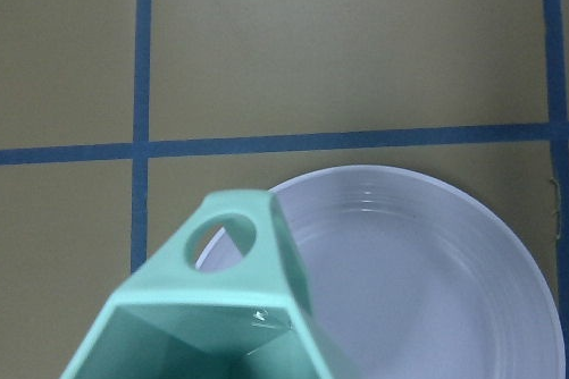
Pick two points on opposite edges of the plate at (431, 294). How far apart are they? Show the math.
Physical size ≈ 10.8 cm
Edges: (354, 364), (522, 246)
Apparent size = √((522 − 354)² + (364 − 246)²) = 205 px
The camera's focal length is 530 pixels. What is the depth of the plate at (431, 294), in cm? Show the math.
Depth = focal length × physical size ÷ apparent size = 530 × 10.8 ÷ 205 = 27.9 cm
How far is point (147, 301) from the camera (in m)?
0.151
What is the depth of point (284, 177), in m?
0.305
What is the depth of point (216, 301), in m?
0.160
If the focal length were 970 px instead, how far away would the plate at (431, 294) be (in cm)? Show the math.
Depth = focal length × physical size ÷ apparent size = 970 × 10.8 ÷ 205 = 51.1 cm
